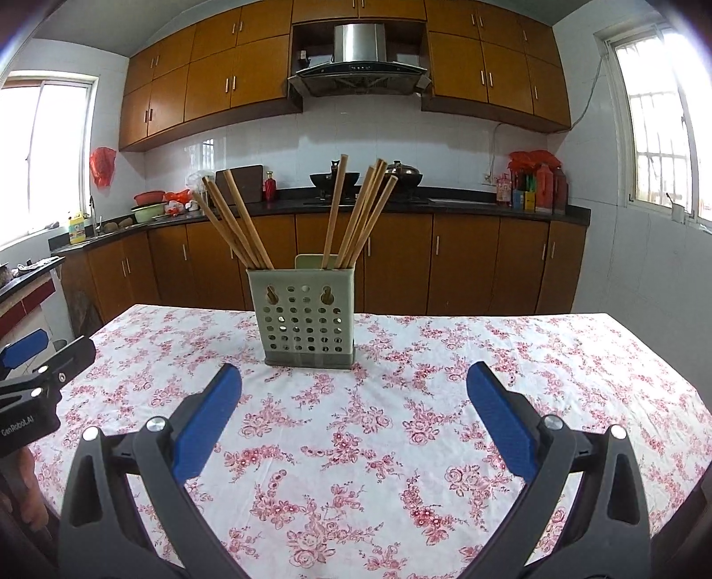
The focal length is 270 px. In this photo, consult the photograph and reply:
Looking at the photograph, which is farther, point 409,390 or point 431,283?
point 431,283

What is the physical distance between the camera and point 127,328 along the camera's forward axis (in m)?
0.421

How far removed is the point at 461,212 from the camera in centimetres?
136.1

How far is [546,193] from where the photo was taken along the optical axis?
56.08 inches

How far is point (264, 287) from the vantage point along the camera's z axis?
1.034 feet

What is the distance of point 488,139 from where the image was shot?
165.7cm

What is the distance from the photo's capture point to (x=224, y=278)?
1559 millimetres

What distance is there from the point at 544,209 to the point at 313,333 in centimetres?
186.9

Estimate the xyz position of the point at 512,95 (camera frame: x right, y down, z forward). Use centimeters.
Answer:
(102.9, -127.2, 122.3)

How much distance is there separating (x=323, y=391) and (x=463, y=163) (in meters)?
1.965

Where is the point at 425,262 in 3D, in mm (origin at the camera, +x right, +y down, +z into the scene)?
(390, -158, 1472)

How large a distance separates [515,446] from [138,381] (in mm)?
436

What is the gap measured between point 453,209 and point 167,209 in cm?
208.5

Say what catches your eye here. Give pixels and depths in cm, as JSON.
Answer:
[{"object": "floral tablecloth", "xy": [401, 428], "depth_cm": 25.8}, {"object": "perforated green holder", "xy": [307, 323], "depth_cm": 33.4}]

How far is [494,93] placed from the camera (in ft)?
4.055

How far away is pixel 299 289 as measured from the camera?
31.4 cm

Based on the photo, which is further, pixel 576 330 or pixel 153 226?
pixel 153 226

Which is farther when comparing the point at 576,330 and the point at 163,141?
the point at 163,141
